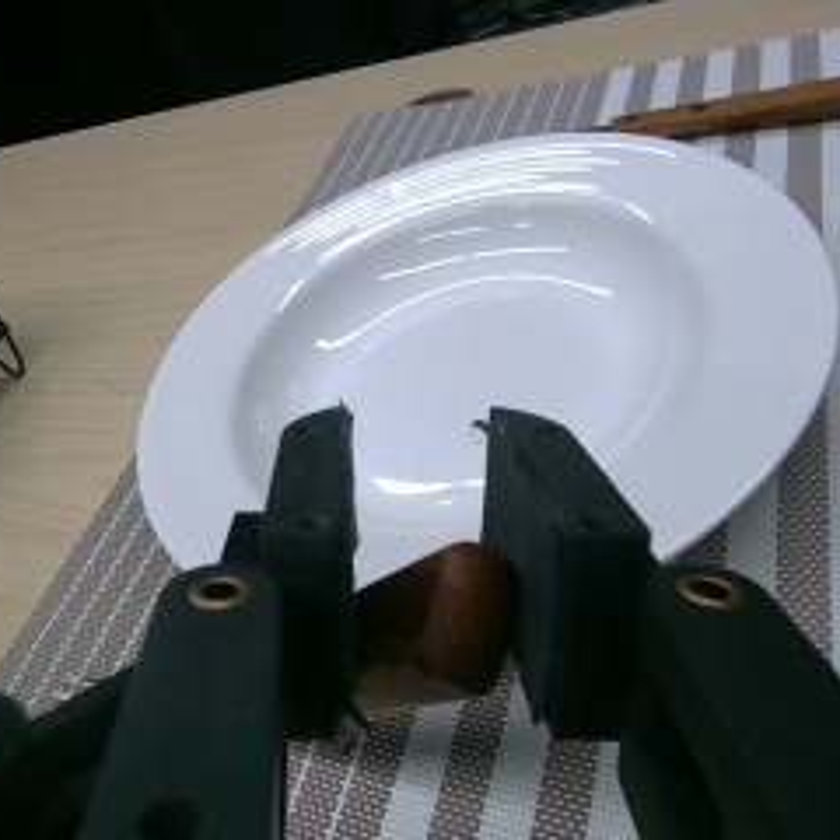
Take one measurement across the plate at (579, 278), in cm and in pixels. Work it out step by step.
Real size ≈ 21.1 cm
Edges: (152, 383), (839, 328)
Apparent size = √((839 − 152)² + (383 − 328)²) = 689 px
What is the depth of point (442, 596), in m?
0.088
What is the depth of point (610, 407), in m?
0.230
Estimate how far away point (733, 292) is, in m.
0.212
